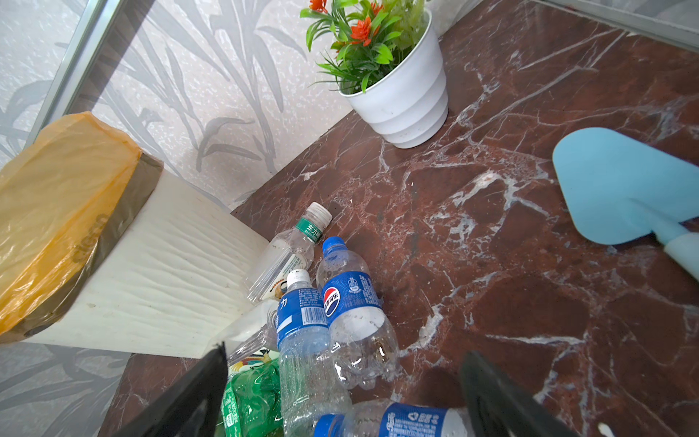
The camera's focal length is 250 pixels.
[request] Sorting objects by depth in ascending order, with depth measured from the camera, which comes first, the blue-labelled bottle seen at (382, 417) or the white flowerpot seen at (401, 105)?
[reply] The blue-labelled bottle.
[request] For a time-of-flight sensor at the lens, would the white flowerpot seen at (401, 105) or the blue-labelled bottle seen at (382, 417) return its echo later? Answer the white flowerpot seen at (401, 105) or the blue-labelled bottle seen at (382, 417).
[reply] The white flowerpot.
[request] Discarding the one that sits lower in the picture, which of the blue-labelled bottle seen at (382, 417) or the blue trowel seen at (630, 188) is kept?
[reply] The blue trowel.
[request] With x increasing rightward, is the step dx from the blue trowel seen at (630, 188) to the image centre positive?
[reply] No.
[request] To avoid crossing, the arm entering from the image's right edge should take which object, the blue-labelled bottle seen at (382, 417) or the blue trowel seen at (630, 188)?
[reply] The blue trowel.
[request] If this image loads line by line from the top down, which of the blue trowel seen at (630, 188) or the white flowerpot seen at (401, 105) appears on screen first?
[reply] The white flowerpot.
